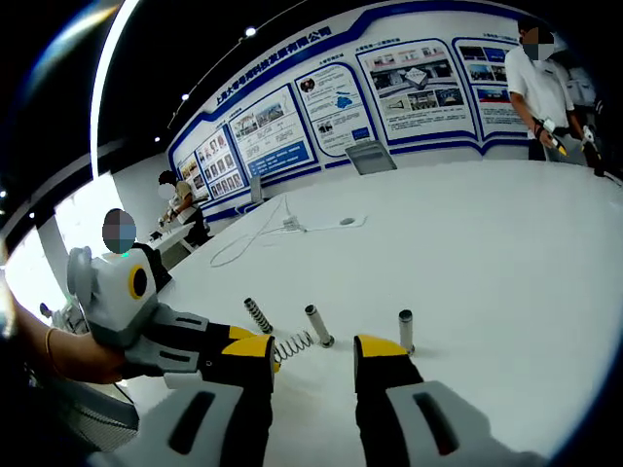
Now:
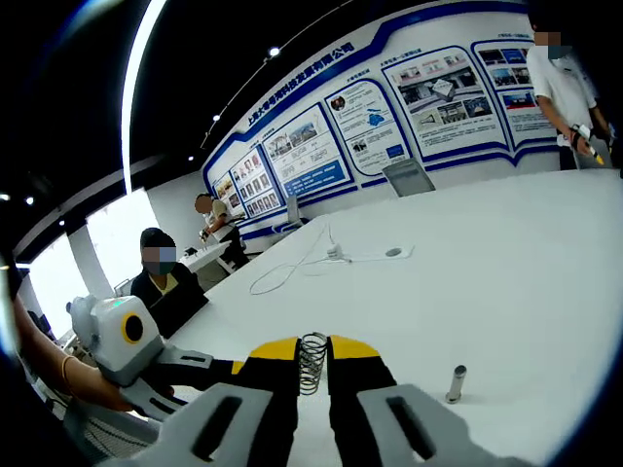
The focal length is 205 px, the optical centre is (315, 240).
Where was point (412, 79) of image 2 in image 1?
[385, 65]
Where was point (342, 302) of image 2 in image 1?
[294, 266]
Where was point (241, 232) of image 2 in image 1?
[205, 213]
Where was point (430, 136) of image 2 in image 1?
[398, 121]
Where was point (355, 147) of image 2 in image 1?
[321, 128]
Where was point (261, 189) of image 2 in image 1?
[225, 169]
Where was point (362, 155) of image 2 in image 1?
[327, 136]
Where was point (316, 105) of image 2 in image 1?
[286, 86]
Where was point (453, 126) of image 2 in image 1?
[421, 113]
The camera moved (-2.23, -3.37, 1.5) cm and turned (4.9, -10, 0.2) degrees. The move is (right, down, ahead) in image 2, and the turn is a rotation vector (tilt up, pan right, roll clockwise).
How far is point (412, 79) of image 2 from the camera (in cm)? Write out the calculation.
In image 1: (385, 65)
Lens distortion: too large to triangulate
Depth by eye ≈ 134.8 cm
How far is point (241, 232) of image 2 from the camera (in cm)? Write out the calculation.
In image 1: (205, 213)
Lens distortion: too large to triangulate
Depth by eye ≈ 434.3 cm
